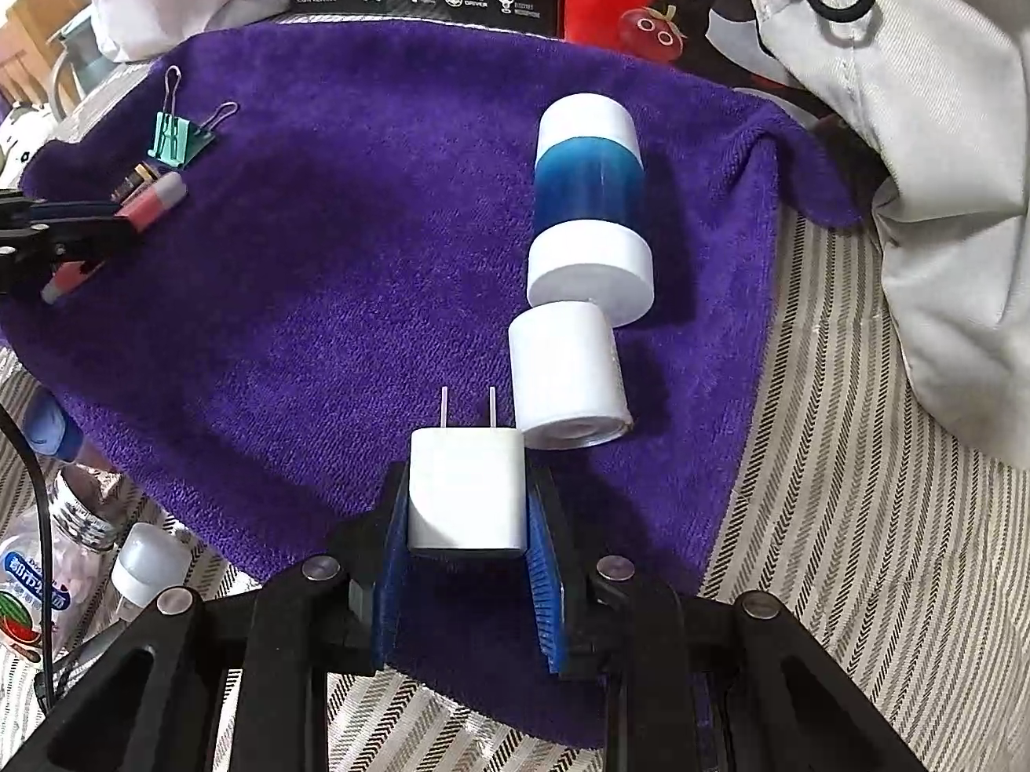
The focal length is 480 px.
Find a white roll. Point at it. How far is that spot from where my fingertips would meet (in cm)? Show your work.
Where the fingertips would meet: pixel (472, 486), depth ≈ 12.9 cm
White roll: pixel (565, 377), depth ≈ 11.1 cm
Ahead = object depth - fingertip depth = 11.1 - 12.9 = -1.8 cm
Right of the fingertips ≈ 2.1 cm
Down from the fingertips ≈ -3.1 cm
Distance = sqrt(ahead^2 + right^2 + down^2) = sqrt((-1.8)^2 + 2.1^2 + (-3.1)^2) = 4.2 cm
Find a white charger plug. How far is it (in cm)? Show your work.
Location: (467, 495)
Opposite edges: (409, 472), (524, 472)
Size in pixels = 524 - 409 = 115 px
Physical size ≈ 2.6 cm
Depth = focal length * physical size / size in pixels = 480 * 2.6 / 115 = 10.9 cm
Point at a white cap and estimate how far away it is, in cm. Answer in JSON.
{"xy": [145, 573], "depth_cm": 10.9}
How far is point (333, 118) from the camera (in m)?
0.205
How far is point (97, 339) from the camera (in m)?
0.167
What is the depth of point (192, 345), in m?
0.159
